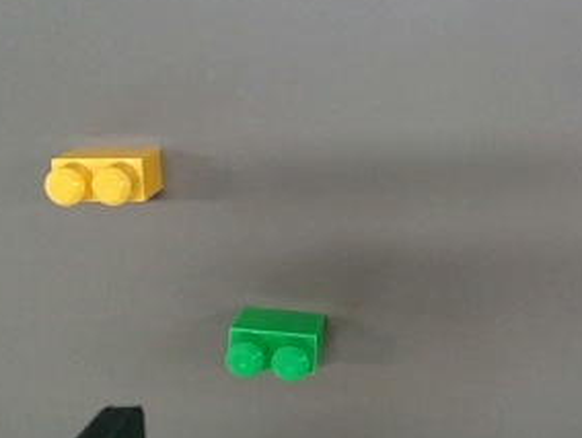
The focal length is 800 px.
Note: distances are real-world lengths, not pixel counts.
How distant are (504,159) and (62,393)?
38.3 centimetres

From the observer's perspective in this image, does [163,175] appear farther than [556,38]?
Yes

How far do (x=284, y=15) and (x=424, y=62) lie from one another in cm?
10.3

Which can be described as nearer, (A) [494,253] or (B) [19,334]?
(A) [494,253]

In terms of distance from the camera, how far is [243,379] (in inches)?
25.26

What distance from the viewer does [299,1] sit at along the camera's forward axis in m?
0.549

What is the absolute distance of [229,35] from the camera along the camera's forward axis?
0.565 metres

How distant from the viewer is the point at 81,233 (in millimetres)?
628

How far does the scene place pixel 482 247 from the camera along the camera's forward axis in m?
0.579

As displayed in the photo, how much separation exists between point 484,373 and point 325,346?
0.400ft

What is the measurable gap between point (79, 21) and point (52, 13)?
19 mm

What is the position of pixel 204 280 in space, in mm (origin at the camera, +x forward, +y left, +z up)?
(623, 61, -44)

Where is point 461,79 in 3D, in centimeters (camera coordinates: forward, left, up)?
(54.6, -11.9, 9.8)

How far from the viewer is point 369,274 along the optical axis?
600mm

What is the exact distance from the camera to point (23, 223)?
0.632 m

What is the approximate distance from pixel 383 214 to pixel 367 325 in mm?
88

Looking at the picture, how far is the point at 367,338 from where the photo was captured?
61.5cm

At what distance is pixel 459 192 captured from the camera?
570 millimetres

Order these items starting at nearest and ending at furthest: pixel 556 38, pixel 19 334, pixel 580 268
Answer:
pixel 556 38
pixel 580 268
pixel 19 334

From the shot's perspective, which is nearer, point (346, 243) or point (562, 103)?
point (562, 103)

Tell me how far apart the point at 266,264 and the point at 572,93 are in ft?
0.842

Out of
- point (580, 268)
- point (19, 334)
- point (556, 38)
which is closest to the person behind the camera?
point (556, 38)

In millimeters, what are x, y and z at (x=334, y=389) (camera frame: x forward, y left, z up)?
(632, -35, -129)
